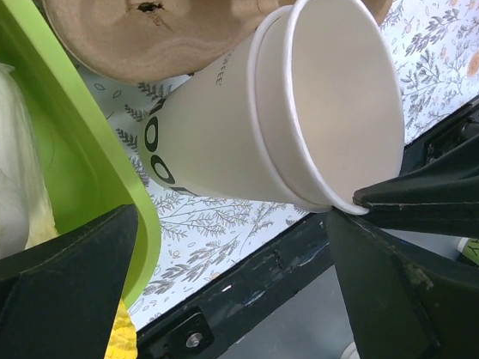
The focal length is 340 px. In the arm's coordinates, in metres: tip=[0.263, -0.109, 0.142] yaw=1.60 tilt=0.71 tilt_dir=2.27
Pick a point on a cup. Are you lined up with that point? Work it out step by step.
Cup: at (250, 127)
Spot straight below the gripper: (196, 184)
Gap right in the picture ~ -0.003 m
Gap up in the picture ~ 0.045 m
Picture right, in the arm's axes = (cos(yaw), sin(yaw)) = (cos(1.60), sin(1.60)) = (-0.029, 1.000)
Picture up, in the arm's axes = (-sin(yaw), cos(yaw)) = (-1.000, -0.029)
Move = gap right * picture right + gap up * picture up = -0.003 * (-0.029, 1.000) + 0.045 * (-1.000, -0.029) = (-0.045, -0.004) m
New position = tip + move = (0.263, -0.109) + (-0.045, -0.004) = (0.218, -0.113) m
Distance to move = sqrt((-0.045)**2 + (-0.004)**2) = 0.045 m
Lined up (within 0.02 m)? 0.045 >= 0.02, so no
